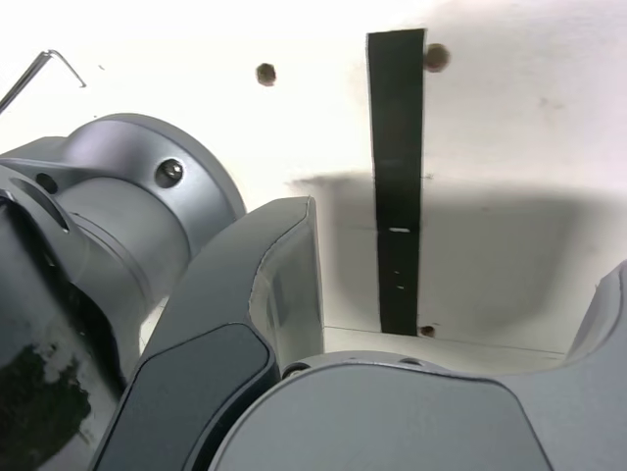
Tell me the distance from the viewpoint to the black strip. (Unit: centimeters) Answer: about 16.1 cm
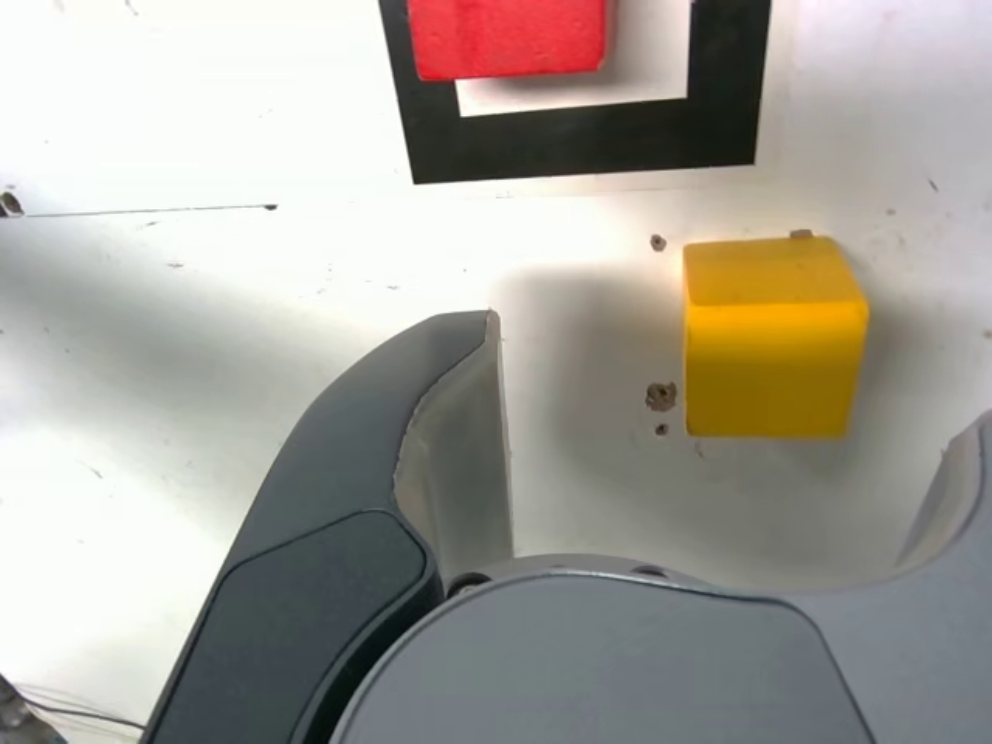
Tell me the distance from the viewpoint to the yellow cube @ (774, 335). (Unit: centimeters) Answer: about 14.3 cm
